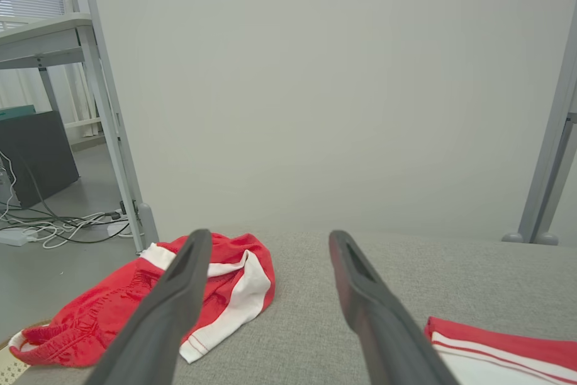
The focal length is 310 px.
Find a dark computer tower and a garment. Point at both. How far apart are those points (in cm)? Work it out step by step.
Dark computer tower: at (29, 137), depth ~ 154.7 cm
Garment: at (68, 342), depth ~ 26.1 cm
Difference across the image ~ 123.5 cm
Depth difference = 154.7 - 26.1 = 128.6 cm
Straight-line distance = sqrt(difference across the image**2 + depth difference**2) = sqrt(123.5**2 + 128.6**2) = 178.3 cm
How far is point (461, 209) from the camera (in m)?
0.641
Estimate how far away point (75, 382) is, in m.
0.244
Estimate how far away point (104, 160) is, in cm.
239.5
